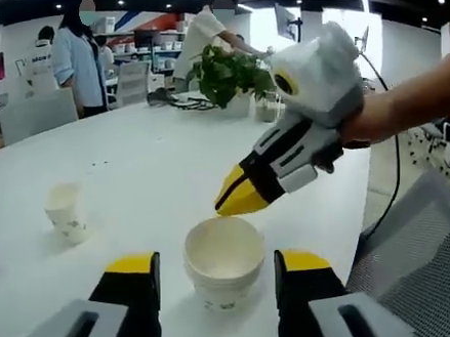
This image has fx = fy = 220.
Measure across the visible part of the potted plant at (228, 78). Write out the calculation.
Real span ≈ 25.4 cm
Edges: (208, 99), (252, 55)
Span in pixels = sqrt((252 - 208)^2 + (99 - 55)^2) = 62 px
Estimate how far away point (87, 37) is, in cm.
118.9
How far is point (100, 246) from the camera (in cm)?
28.9
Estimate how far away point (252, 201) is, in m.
0.189
